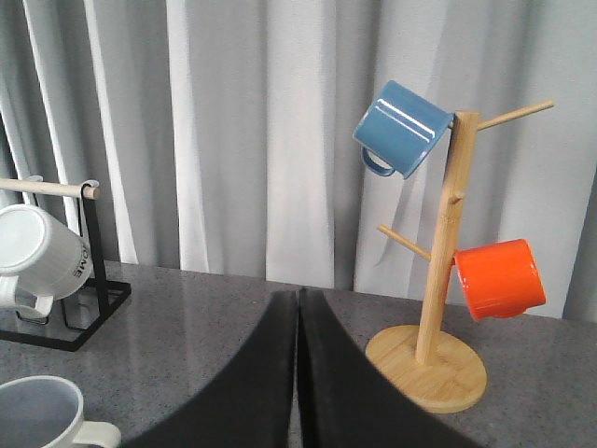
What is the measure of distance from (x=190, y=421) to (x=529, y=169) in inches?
22.77

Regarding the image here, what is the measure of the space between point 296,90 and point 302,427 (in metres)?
0.548

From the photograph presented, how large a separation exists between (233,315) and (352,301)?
6.54 inches

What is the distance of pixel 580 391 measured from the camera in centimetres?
49.9

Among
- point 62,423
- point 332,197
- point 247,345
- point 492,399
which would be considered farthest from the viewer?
point 332,197

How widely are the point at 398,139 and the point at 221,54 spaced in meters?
0.295

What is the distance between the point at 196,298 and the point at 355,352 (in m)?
0.590

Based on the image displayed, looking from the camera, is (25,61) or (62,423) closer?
(62,423)

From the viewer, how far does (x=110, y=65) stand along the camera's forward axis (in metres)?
0.607

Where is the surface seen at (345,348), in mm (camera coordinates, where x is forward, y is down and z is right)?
(82, 24, 9)

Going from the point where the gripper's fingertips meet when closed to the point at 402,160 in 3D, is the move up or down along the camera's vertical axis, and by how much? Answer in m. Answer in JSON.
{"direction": "up", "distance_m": 0.080}

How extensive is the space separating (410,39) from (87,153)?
48.6 cm

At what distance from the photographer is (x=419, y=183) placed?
585 mm

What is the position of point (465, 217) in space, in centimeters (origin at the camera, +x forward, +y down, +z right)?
(62.0, 0.6, 22.8)

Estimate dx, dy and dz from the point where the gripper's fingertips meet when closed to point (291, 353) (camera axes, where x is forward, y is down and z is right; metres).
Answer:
(-0.031, -0.006, -0.004)

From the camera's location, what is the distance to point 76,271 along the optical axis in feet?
1.715

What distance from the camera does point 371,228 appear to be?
630 millimetres

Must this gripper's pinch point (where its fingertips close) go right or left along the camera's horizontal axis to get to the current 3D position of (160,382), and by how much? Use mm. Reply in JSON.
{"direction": "left", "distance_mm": 146}

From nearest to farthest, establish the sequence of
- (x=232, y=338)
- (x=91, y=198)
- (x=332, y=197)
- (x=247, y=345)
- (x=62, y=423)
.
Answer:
(x=247, y=345) → (x=62, y=423) → (x=91, y=198) → (x=232, y=338) → (x=332, y=197)

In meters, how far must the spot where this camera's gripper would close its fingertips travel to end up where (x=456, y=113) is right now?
0.351

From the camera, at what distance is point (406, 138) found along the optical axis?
1.337 feet

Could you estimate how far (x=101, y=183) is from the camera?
2.348 feet

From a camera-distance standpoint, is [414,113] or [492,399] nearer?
[414,113]

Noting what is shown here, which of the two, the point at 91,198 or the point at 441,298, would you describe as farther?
the point at 91,198

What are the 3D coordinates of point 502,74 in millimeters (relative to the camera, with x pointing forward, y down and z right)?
(549, -165, 245)

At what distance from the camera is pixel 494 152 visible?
58.2cm

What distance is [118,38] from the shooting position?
605 millimetres
